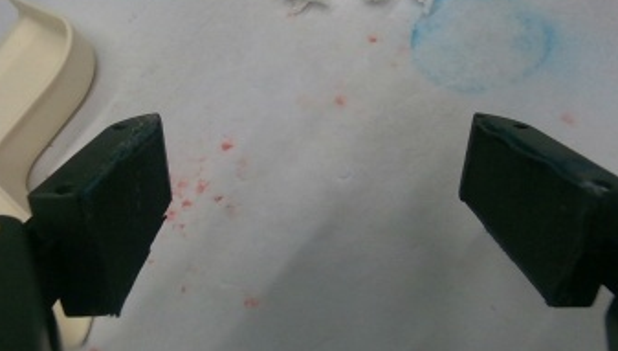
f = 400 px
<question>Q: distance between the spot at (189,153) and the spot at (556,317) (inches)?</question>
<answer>5.0 inches</answer>
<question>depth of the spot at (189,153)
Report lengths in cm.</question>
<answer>15.4 centimeters</answer>
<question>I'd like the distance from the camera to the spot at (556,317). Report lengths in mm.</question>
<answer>101 millimeters</answer>
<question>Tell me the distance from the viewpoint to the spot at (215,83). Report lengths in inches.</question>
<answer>6.5 inches</answer>
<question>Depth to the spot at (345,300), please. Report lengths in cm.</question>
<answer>11.6 centimeters</answer>
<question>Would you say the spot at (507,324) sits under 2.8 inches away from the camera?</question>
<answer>nope</answer>
